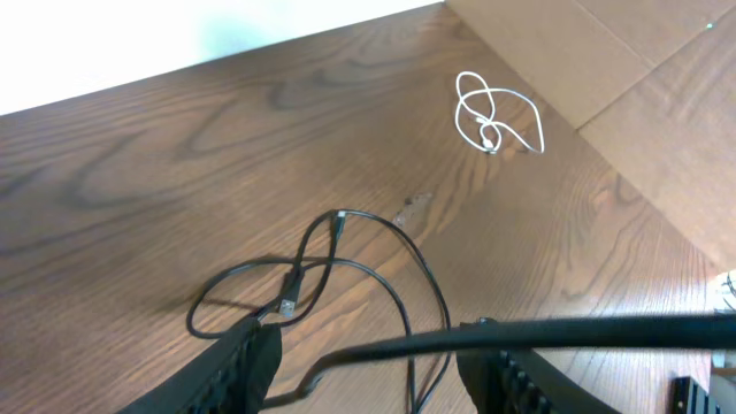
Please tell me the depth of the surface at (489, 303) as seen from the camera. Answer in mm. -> 463 mm.
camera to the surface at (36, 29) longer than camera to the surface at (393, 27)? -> No.
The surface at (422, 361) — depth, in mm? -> 387 mm.
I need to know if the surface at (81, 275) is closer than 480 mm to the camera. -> Yes.
